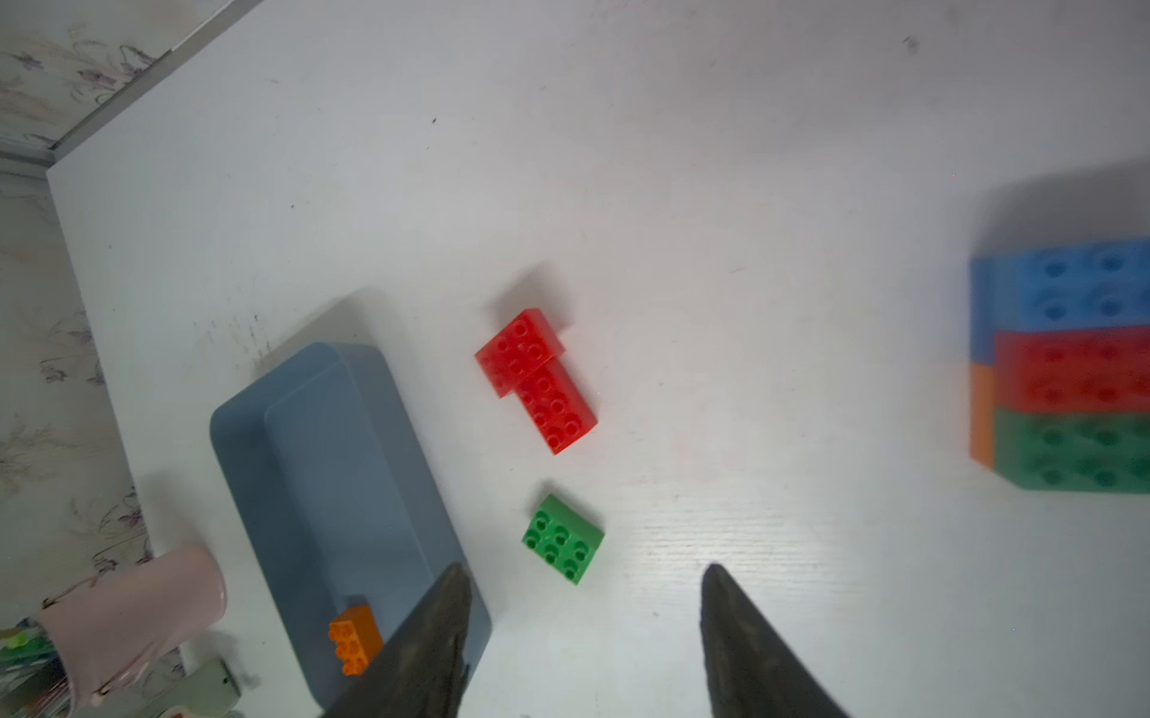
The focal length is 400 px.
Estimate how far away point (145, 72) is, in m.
0.39
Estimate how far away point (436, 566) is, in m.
0.29
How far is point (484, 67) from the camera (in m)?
0.27
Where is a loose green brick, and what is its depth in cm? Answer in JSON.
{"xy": [564, 537], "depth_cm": 27.0}
